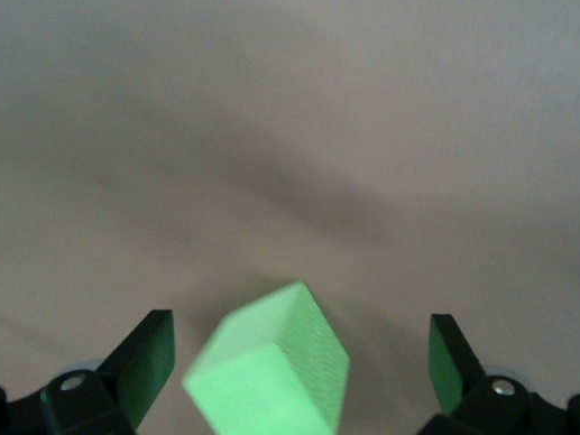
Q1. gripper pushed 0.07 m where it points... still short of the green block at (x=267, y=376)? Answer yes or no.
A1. no

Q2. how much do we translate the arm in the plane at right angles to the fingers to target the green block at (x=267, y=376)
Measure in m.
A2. Go 0.020 m to the left and 0.039 m down.

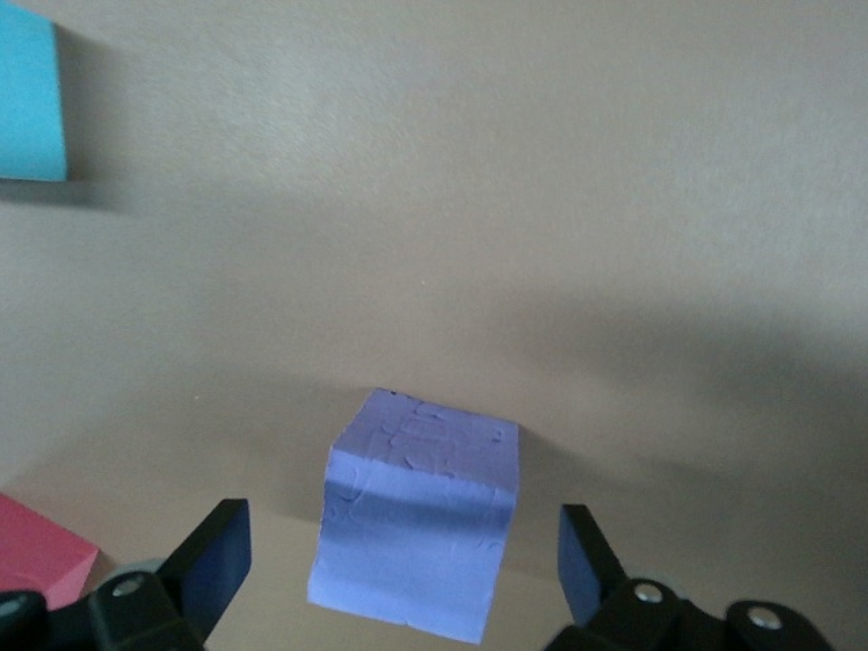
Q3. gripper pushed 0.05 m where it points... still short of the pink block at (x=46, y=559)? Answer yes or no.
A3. yes

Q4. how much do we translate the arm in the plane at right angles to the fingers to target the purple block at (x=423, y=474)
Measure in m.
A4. Go 0.006 m to the right and 0.018 m up.

